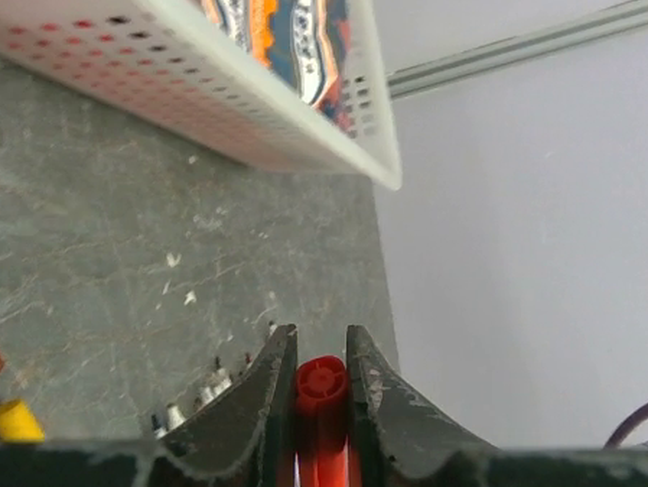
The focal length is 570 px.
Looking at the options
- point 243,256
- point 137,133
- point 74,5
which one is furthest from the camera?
point 243,256

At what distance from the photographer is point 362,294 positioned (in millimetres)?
659

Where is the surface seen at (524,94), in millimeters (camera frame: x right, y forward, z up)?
(287, 806, 212)

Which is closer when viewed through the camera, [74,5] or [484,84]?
[74,5]

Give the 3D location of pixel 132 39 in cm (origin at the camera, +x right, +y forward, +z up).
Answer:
(-6.4, 19.0, 6.8)

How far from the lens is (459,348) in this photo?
776 mm

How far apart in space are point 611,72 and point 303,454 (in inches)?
31.59

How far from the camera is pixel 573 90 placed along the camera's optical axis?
782 mm

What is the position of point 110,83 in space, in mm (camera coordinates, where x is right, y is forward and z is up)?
(-90, 241, 68)

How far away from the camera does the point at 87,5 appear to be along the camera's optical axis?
0.168 metres

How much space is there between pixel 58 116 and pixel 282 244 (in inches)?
9.21

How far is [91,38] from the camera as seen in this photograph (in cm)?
19.2

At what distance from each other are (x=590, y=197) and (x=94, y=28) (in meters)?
0.712

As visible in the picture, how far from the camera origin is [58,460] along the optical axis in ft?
0.112

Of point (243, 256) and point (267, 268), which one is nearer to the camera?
point (243, 256)

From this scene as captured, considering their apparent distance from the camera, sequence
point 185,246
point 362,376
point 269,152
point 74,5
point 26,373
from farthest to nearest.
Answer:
point 269,152 → point 185,246 → point 26,373 → point 74,5 → point 362,376

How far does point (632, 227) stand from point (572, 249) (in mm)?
79

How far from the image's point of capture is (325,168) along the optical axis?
39.4 centimetres

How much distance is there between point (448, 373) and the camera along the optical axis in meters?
0.776

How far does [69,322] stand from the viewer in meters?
0.232

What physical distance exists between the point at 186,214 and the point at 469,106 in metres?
0.608

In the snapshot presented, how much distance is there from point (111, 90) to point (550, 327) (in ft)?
2.149

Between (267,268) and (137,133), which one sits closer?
(137,133)
